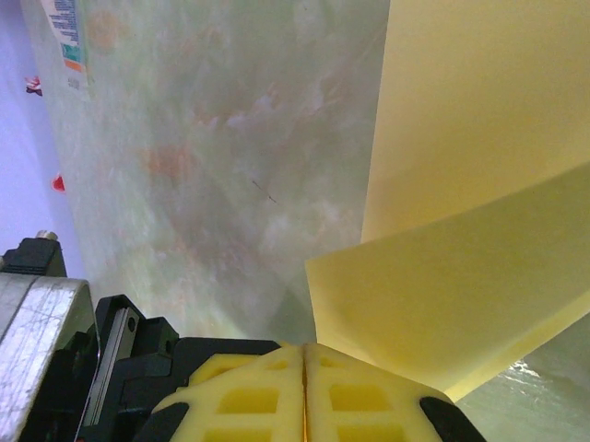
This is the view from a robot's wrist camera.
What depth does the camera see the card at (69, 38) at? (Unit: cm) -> 34.8 cm.
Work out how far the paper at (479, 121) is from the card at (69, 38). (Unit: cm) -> 40.5 cm.
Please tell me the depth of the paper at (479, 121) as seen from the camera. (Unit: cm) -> 8.6 cm.
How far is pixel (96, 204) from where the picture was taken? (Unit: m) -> 0.419 m.
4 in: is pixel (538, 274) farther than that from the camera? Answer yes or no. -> No.
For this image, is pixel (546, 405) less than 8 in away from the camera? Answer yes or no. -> Yes.
